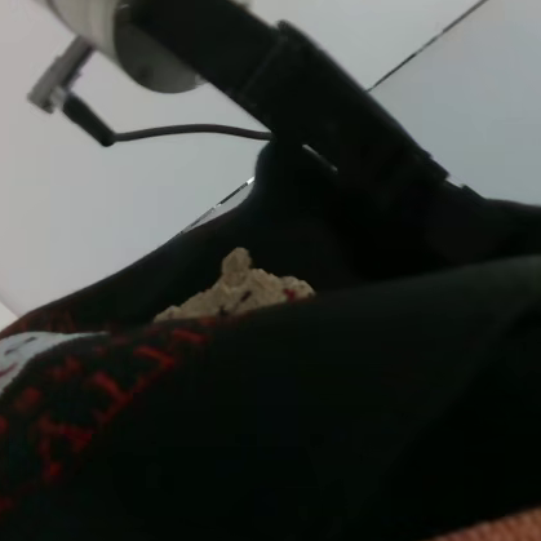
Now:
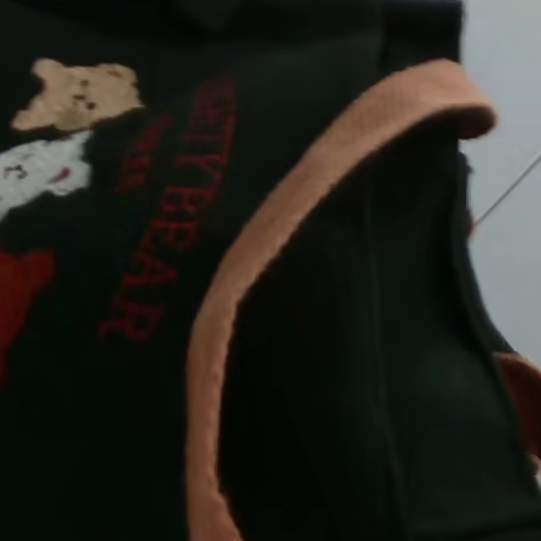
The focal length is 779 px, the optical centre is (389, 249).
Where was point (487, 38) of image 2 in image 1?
[523, 187]
